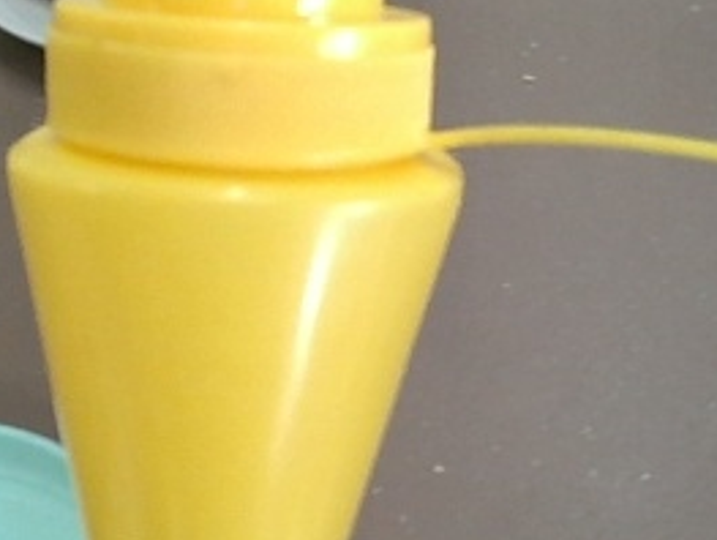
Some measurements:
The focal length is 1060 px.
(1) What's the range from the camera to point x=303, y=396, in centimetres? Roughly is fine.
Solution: 9 centimetres
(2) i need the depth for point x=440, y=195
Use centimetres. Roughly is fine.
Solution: 9 centimetres
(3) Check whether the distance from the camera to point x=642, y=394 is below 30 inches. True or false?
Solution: true
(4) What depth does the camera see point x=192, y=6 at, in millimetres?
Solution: 84 millimetres
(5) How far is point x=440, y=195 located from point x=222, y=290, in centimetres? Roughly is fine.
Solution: 2 centimetres
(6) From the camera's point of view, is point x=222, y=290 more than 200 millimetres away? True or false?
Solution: false
